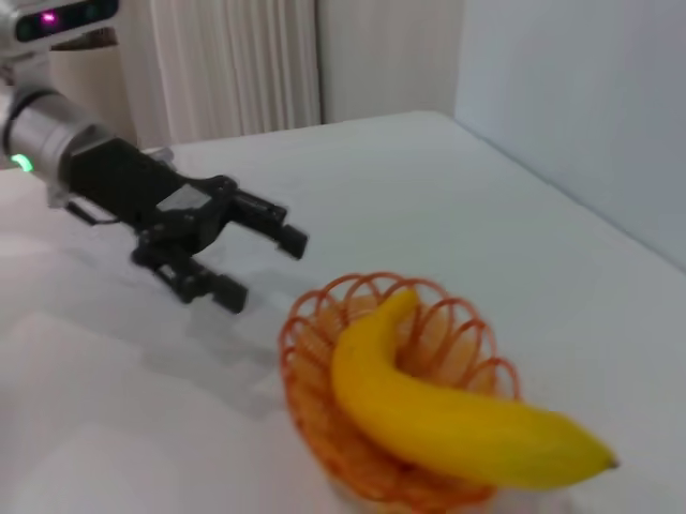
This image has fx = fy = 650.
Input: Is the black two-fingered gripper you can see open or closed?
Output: The gripper is open, with a gap between its two fingers.
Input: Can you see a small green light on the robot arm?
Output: Yes, on the left.
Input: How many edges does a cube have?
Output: 12 edges
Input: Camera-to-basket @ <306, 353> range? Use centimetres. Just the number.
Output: 37.9
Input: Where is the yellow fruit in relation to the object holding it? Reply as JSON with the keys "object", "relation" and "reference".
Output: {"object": "banana", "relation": "in", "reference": "orange basket"}
